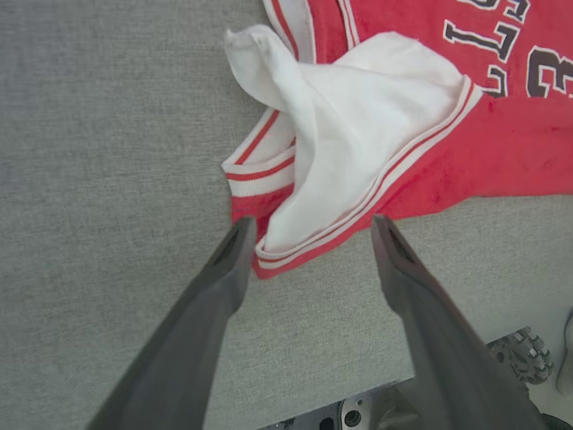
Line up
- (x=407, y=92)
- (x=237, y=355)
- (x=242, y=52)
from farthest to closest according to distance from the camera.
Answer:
1. (x=237, y=355)
2. (x=407, y=92)
3. (x=242, y=52)

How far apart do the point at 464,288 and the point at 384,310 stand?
0.230 ft

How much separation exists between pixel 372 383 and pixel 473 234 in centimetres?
13.5

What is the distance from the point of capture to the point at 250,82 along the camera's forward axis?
13.3 centimetres

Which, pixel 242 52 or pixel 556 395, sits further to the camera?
pixel 556 395

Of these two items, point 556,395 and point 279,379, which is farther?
point 556,395

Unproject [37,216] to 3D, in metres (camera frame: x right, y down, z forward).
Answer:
(-0.115, 0.001, 0.137)

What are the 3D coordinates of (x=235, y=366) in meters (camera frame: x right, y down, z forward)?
(-0.031, 0.092, 0.181)

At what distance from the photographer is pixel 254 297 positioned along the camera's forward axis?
172 mm

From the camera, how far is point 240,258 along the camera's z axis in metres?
0.089

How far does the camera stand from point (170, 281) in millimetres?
157

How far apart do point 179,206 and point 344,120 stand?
0.091m

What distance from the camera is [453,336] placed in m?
0.061

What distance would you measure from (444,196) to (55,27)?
8.70 inches

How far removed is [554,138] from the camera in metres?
0.202

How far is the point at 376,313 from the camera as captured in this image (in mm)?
198

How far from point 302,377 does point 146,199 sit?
0.495 ft

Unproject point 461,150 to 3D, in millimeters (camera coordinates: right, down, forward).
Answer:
(110, -41, 174)

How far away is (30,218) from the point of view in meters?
0.137

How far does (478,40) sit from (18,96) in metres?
0.259

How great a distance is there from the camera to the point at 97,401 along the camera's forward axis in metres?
0.163

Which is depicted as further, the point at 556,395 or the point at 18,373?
the point at 556,395

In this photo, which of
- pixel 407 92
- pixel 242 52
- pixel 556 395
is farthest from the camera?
pixel 556 395
